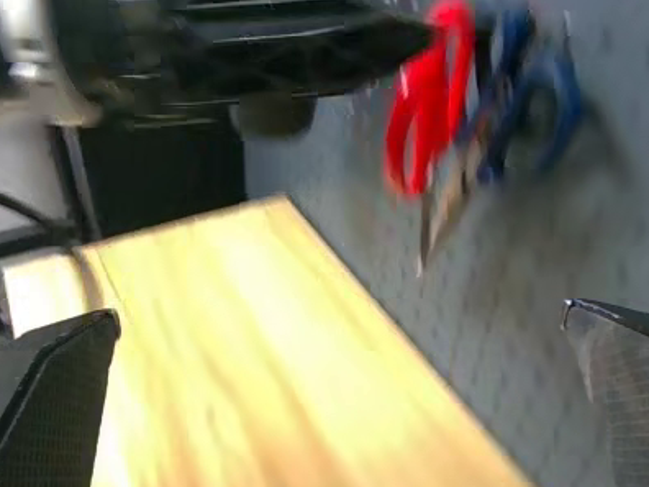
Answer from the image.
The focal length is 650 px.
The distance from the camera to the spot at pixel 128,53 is 0.18 m.
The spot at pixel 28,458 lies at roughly 0.07 m from the camera.
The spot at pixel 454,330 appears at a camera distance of 0.44 m.
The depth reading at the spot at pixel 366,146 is 0.50 m.
